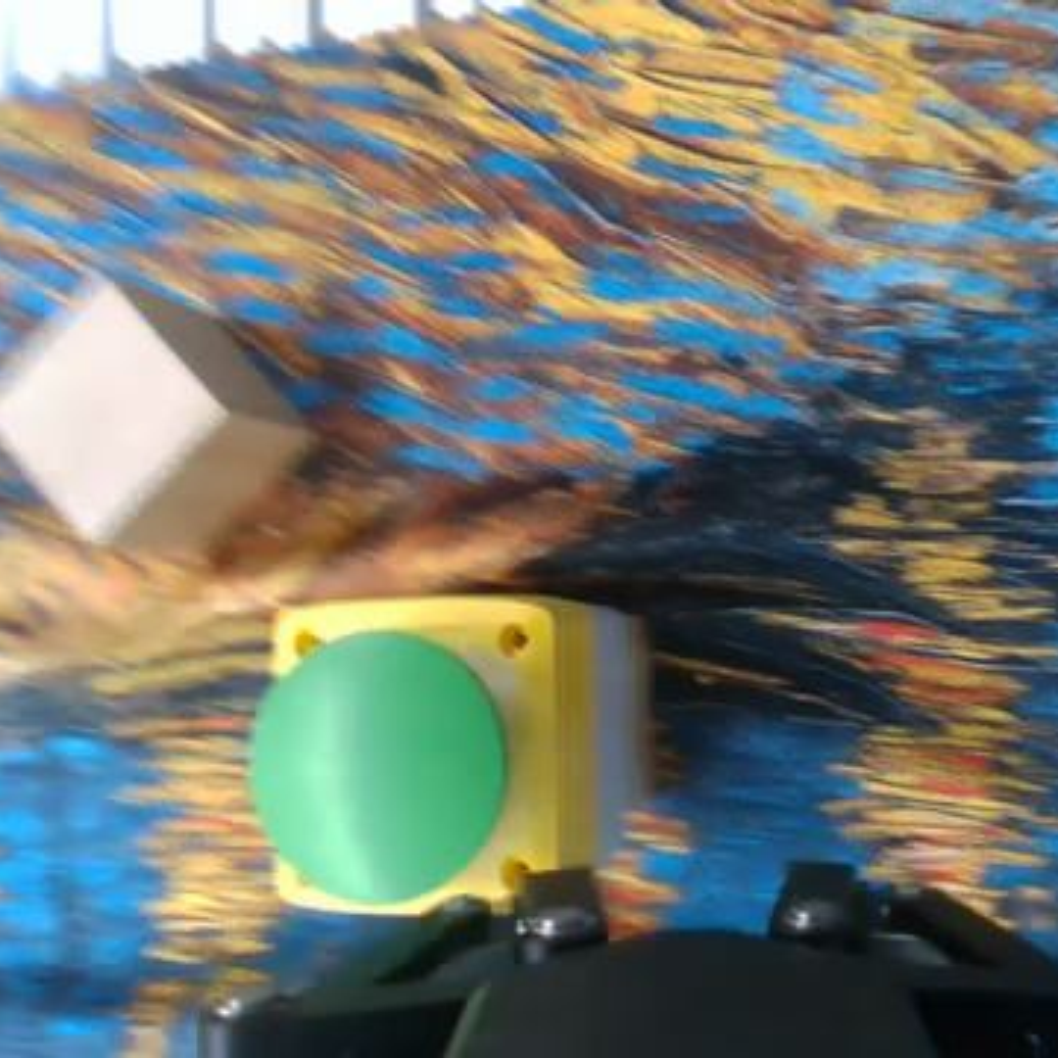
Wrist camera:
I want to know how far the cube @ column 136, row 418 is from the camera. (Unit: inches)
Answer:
15.9 inches
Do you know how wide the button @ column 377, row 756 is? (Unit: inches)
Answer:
2.3 inches
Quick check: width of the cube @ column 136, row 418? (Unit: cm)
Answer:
8.3 centimeters
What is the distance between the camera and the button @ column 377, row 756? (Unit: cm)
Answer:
29.1 centimeters
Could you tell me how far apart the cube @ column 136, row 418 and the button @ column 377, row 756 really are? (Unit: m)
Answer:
0.171 meters
